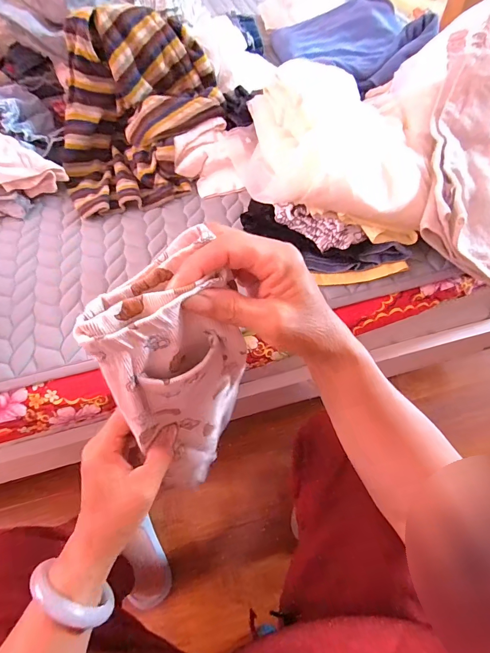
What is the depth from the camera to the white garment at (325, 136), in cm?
46.0
